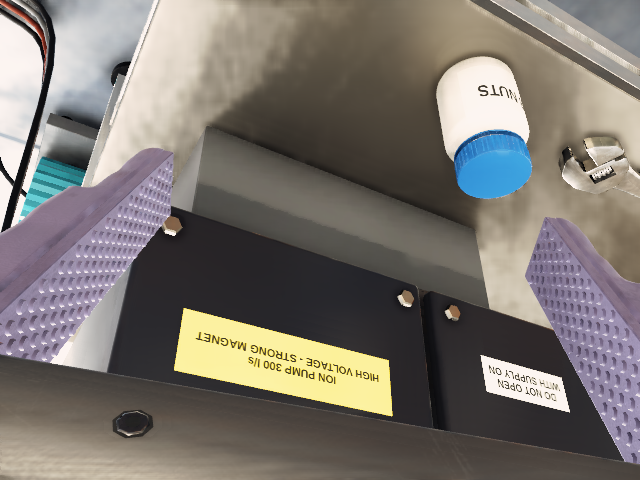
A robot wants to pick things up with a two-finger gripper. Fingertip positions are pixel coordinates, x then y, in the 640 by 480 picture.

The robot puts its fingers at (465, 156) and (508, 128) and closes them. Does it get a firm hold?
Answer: No

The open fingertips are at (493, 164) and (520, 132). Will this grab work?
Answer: No

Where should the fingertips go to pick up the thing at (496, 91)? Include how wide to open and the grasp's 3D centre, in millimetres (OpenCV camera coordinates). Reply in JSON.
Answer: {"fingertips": [[433, 154], [542, 126]], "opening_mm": 78, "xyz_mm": [120, -72, 426]}

